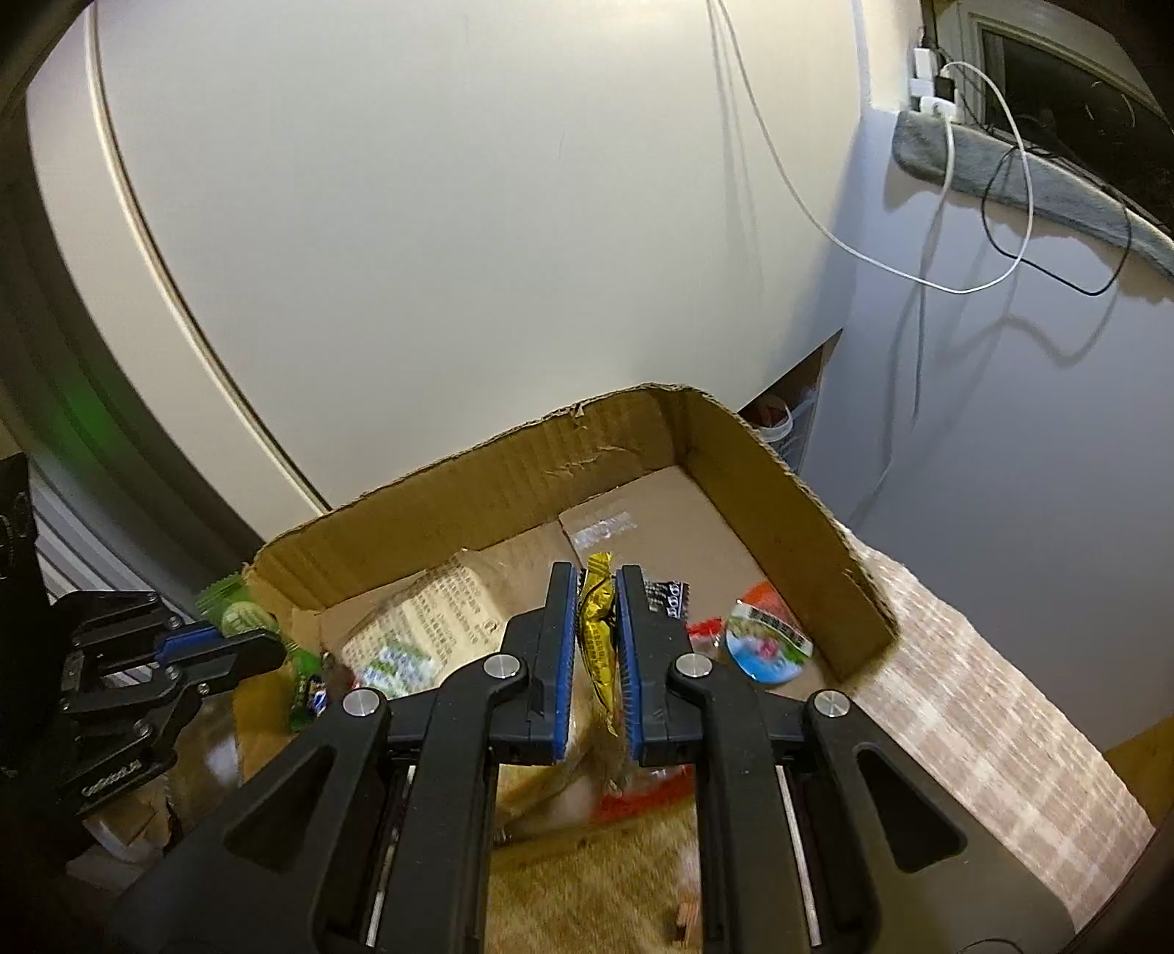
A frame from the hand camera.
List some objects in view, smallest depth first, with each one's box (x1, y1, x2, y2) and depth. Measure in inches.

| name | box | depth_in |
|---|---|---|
| black snack packet | [645, 580, 689, 622] | 7.7 |
| cardboard box | [234, 385, 895, 778] | 9.2 |
| white plastic bucket | [756, 393, 794, 454] | 24.5 |

